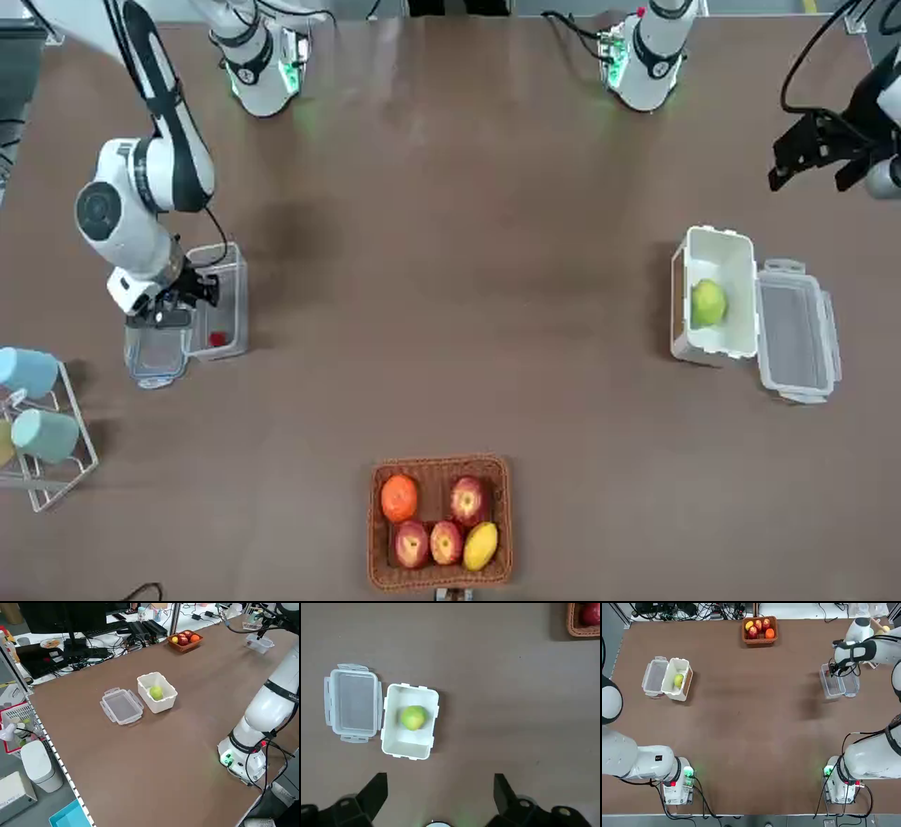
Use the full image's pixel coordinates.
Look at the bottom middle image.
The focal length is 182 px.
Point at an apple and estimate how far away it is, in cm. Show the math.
Location: (413, 718)
Edge pixels: (405, 726), (423, 707)
Span in pixels = √((423 − 405)² + (726 − 707)²) = 26 px
True span ≈ 8.5 cm
Distance = focal length × true span / span in pixels = 182 × 8.5 / 26 = 59.5 cm
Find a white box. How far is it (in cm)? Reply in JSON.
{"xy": [409, 755], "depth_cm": 57.0}
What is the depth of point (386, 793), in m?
0.142
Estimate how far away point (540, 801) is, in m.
0.718
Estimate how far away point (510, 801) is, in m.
0.105
